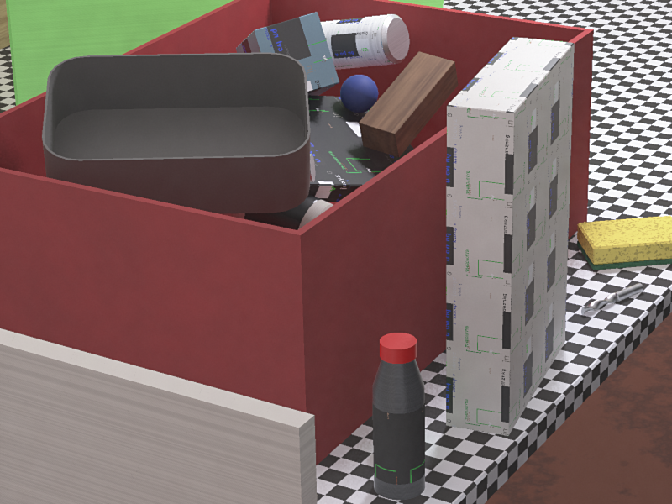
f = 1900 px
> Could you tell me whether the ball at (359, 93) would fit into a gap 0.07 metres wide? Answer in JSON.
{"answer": true}
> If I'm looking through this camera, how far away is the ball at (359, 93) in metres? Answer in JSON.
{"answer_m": 1.97}
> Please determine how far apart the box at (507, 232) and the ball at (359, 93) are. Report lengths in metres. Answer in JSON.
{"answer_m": 0.43}
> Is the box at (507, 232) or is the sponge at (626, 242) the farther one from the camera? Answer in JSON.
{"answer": "sponge"}
